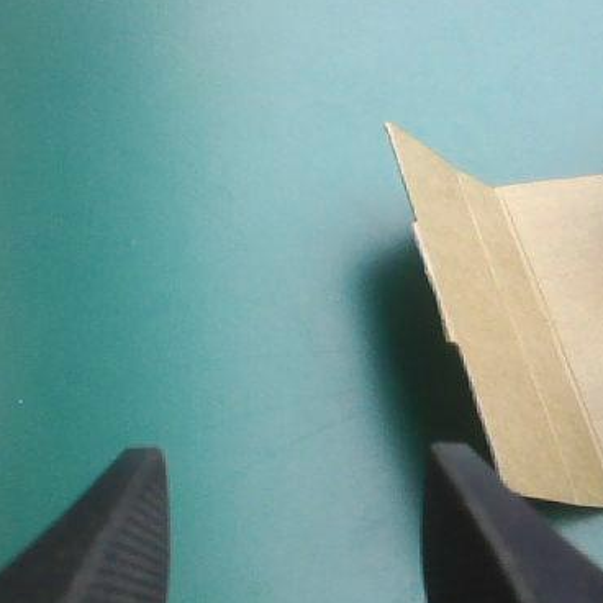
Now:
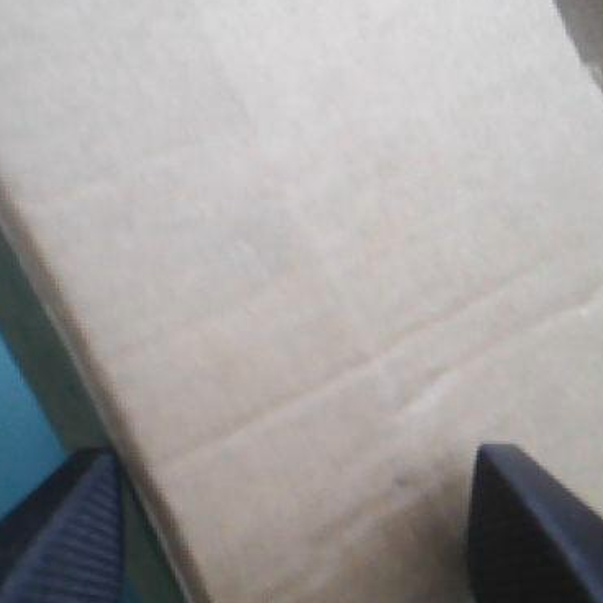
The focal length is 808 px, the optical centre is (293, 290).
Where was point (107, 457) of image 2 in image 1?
on the gripper
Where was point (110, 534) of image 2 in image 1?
on the gripper
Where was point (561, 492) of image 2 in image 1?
on the gripper
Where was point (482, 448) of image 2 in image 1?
on the gripper
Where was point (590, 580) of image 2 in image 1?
on the gripper
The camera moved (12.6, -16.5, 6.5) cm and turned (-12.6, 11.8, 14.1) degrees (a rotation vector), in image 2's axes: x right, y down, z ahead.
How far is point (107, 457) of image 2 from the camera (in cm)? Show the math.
Match in image 1: it moves with the camera, so can't triangulate
Depth by eye ≈ 11.1 cm
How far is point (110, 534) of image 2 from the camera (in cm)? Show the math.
Match in image 1: it moves with the camera, so can't triangulate
Depth by eye ≈ 11.0 cm
